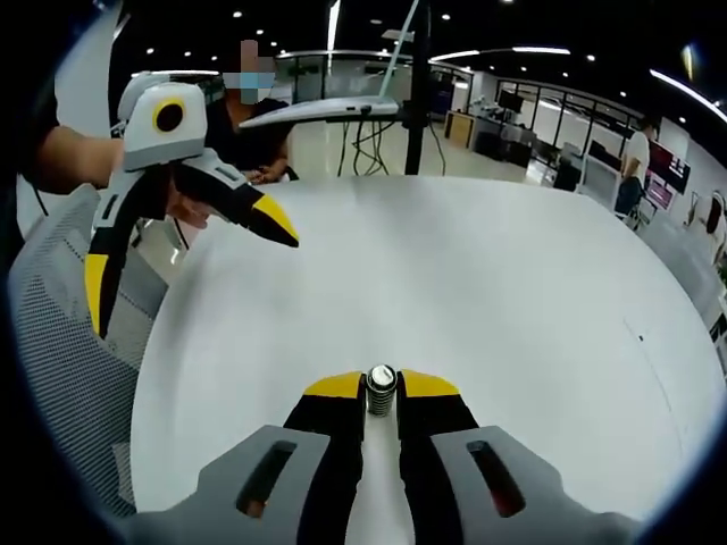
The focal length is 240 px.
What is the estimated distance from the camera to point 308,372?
158 millimetres

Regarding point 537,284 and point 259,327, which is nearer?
point 259,327

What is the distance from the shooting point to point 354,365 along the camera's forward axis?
166 millimetres

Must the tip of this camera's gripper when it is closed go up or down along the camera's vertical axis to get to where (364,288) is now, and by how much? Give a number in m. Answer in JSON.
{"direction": "up", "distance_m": 0.042}

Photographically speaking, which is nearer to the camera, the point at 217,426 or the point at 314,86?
the point at 217,426

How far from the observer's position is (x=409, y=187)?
0.426m

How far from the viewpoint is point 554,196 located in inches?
20.48

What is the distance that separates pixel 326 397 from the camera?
0.080 meters

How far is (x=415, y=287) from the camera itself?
0.756 ft

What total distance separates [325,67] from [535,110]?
191.70 inches

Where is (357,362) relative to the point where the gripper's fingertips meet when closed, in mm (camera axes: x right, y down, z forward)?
(-16, 8, 42)

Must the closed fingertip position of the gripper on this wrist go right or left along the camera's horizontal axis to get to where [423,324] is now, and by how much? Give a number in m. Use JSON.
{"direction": "right", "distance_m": 0.038}

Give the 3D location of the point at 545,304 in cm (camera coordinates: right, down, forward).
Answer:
(19.1, 4.1, 21.6)

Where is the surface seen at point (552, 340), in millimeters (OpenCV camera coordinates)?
(176, 71, 181)

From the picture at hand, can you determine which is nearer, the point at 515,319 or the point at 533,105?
the point at 515,319

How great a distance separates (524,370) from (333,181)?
42.6 centimetres

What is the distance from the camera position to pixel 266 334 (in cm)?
17.9

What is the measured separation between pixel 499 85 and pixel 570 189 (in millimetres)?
3250

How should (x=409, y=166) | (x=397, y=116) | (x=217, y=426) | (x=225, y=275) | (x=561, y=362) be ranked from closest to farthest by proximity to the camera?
(x=217, y=426) < (x=561, y=362) < (x=225, y=275) < (x=397, y=116) < (x=409, y=166)

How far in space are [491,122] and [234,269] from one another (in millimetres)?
5192

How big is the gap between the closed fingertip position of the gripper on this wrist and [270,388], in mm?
82

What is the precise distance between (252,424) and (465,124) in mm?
5271

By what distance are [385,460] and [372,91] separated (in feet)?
18.614

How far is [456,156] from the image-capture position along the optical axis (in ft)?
12.498

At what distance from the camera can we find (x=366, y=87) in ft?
13.648

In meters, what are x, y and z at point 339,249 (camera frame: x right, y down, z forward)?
(-0.039, -0.021, 0.271)

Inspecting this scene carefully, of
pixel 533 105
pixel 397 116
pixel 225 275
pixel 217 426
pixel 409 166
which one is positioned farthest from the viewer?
pixel 533 105
